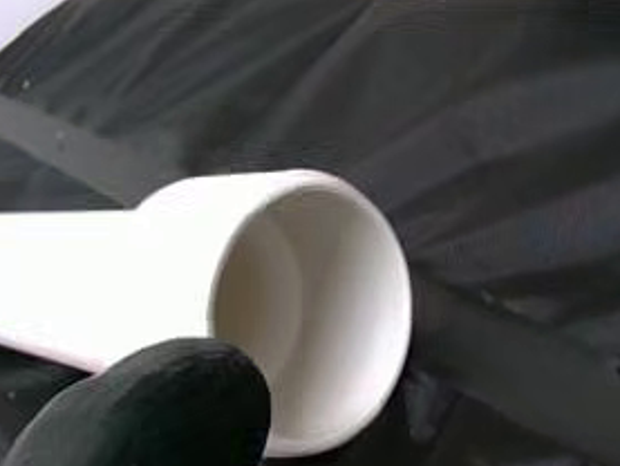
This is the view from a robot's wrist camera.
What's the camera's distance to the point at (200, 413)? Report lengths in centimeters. 8.6
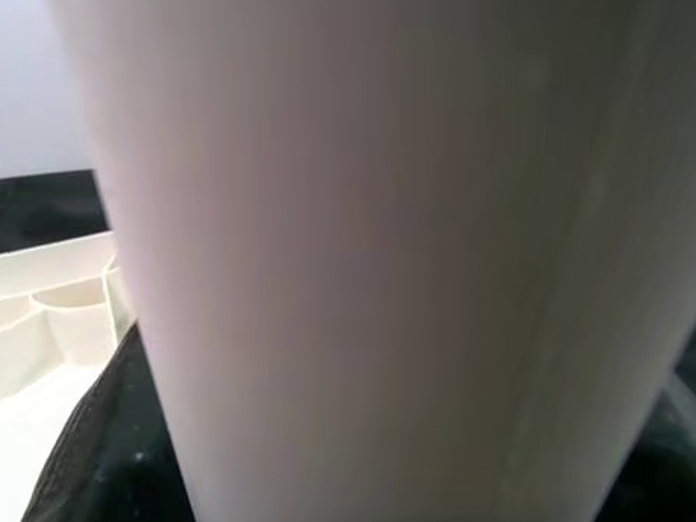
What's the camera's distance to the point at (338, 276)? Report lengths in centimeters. 5.1
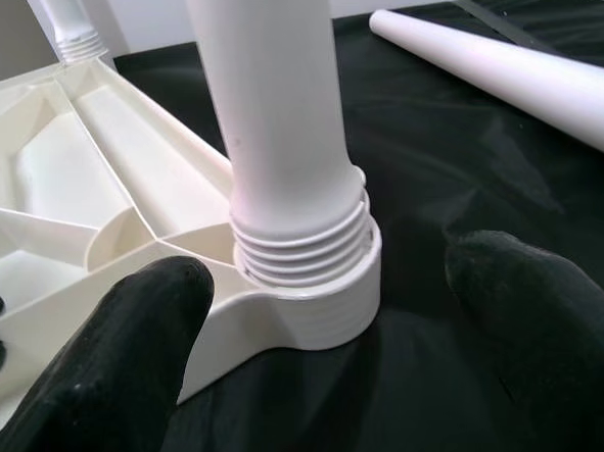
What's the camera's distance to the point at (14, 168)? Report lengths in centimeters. 33.5
